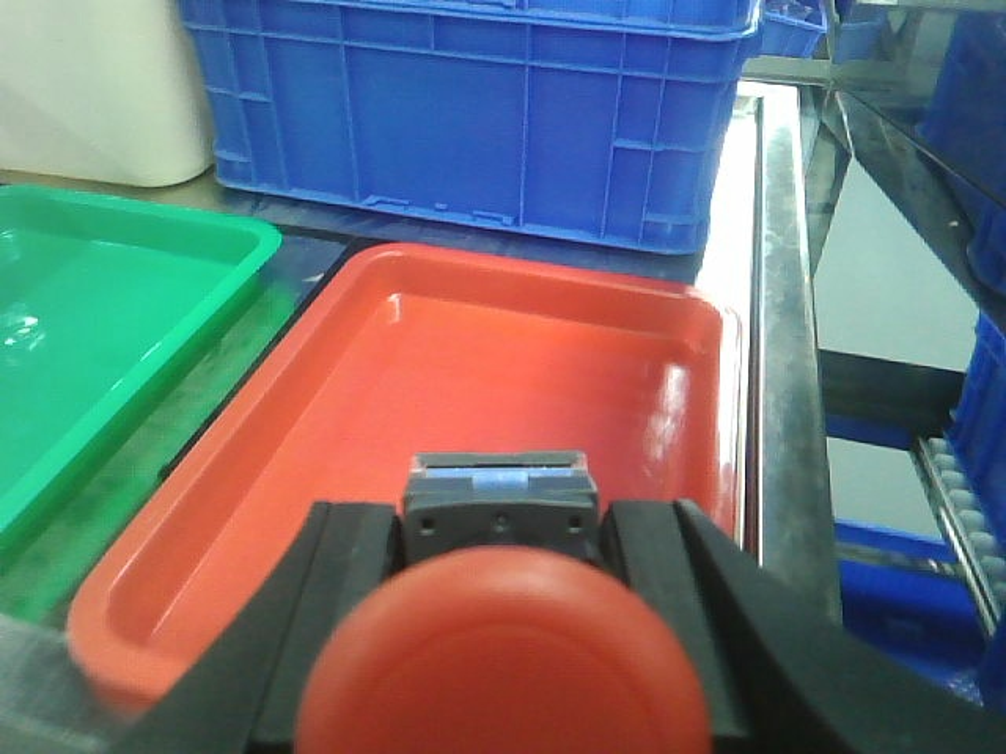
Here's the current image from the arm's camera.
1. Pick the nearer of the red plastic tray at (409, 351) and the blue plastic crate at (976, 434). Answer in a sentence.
The red plastic tray is nearer the lens.
